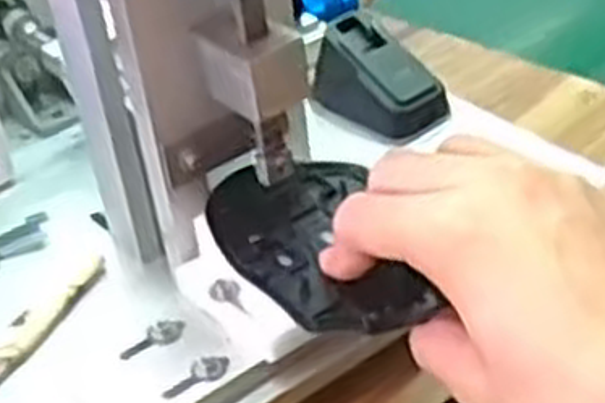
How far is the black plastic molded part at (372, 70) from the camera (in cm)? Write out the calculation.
Opposite edges: (328, 24), (439, 124)
Physical size ≈ 7.2 cm
Apparent size = √((439 − 328)² + (124 − 24)²) = 149 px
Focal length ≈ 1200 px
Depth = focal length × physical size ÷ apparent size = 1200 × 7.2 ÷ 149 = 58.0 cm
